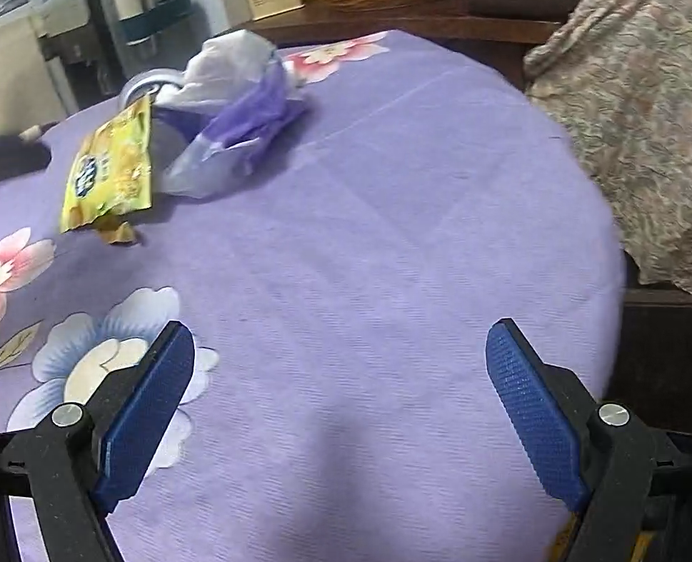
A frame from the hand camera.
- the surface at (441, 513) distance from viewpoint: 14.1 cm
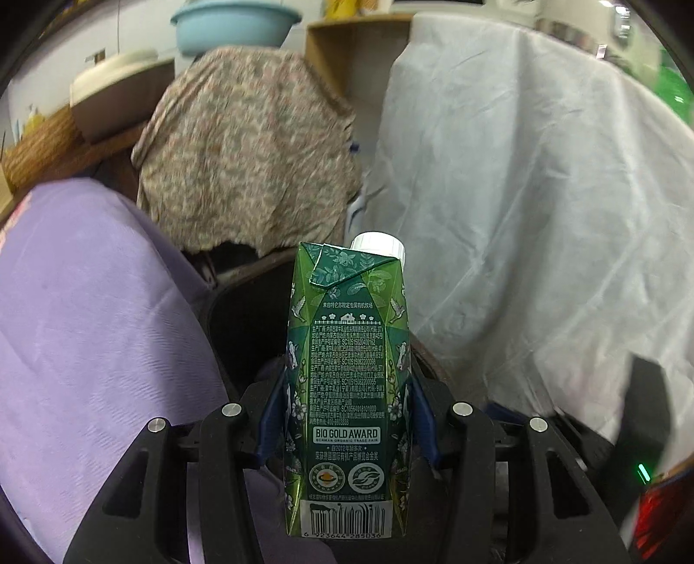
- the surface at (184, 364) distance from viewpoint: 10.8 cm
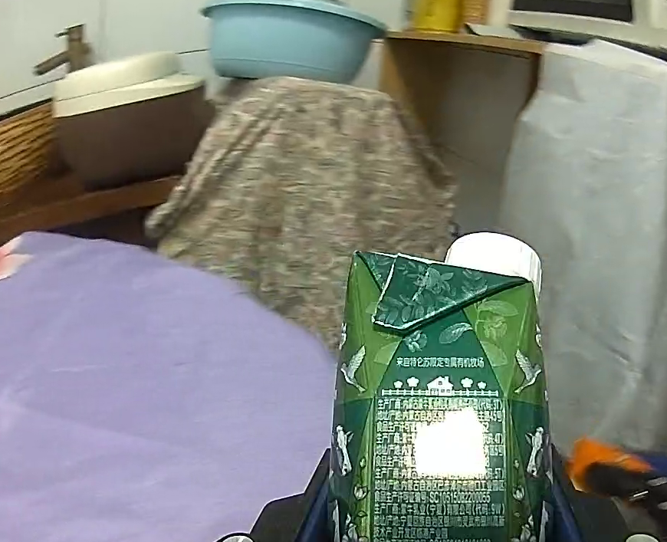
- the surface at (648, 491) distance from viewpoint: 15.3 cm
